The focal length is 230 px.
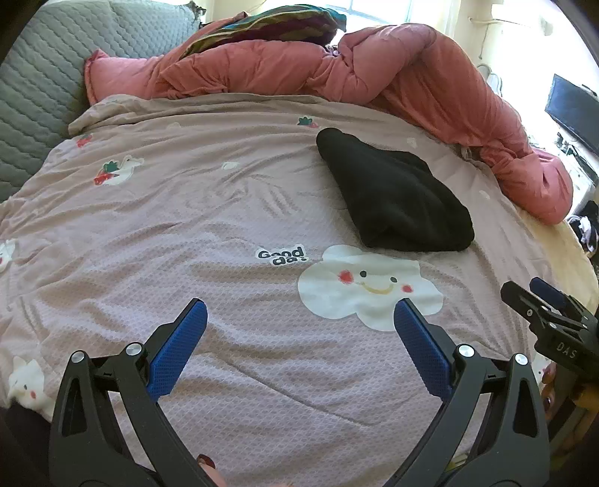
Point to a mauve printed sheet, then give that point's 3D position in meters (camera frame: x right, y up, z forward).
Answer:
(157,232), at (-0.157, 0.007, 0.222)

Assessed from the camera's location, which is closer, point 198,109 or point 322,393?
point 322,393

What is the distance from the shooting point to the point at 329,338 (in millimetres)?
172

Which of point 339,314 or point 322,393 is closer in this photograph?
point 322,393

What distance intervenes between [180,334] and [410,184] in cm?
27.7

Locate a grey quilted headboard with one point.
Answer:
[40,75]

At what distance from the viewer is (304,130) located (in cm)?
44.8

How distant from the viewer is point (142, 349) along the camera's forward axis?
0.202 ft

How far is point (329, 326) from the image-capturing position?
7.09 inches

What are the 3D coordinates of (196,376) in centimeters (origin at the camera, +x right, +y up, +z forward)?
(-7.3, -9.8, 13.3)

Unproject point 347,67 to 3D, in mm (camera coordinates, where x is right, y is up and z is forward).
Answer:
(135, 474, 498)

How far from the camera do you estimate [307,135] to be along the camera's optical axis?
42.9 cm

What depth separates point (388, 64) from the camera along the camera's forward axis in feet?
1.510

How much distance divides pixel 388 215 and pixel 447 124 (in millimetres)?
574

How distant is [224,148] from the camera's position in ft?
1.208

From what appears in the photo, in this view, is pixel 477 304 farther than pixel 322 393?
Yes

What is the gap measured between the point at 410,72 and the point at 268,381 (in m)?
0.793

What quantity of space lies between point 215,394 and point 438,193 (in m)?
0.339

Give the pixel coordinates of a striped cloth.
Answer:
[270,27]

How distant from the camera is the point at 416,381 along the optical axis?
14.6cm
